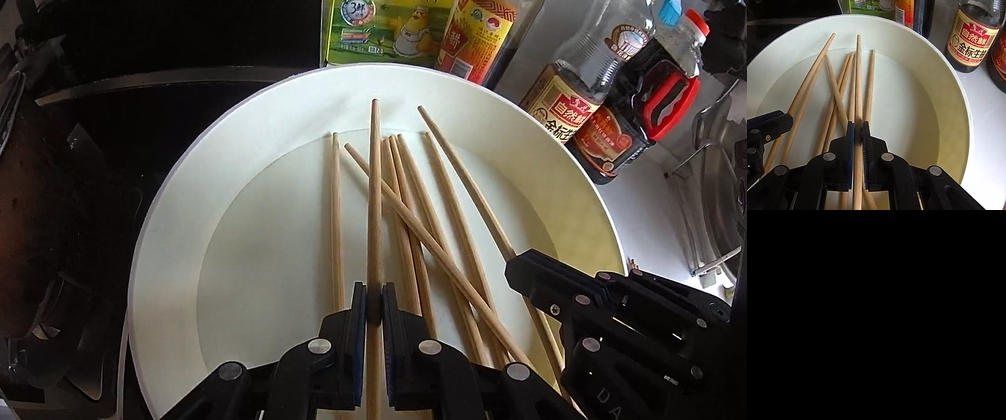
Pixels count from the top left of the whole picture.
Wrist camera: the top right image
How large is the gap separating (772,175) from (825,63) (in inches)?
7.22

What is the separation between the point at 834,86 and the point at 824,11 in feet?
0.65

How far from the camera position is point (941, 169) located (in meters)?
0.07

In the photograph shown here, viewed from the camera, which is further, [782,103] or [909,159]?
[782,103]

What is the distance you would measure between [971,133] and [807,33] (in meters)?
0.23

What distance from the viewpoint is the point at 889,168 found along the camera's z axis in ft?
0.25

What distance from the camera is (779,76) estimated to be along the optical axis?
21.1 cm

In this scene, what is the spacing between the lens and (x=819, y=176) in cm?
6.4

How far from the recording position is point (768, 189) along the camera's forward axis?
51mm

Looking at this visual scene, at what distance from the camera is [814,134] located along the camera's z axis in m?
0.17

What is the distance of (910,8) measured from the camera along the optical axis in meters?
0.17

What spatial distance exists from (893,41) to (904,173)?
0.509 feet

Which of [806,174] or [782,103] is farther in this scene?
[782,103]

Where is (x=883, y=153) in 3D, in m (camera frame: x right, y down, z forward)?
(0.004, 0.028, 0.085)

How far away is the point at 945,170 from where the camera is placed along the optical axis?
124 millimetres

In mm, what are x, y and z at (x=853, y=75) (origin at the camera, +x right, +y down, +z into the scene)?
(-30, -39, 198)

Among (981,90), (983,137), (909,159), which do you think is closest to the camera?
(909,159)
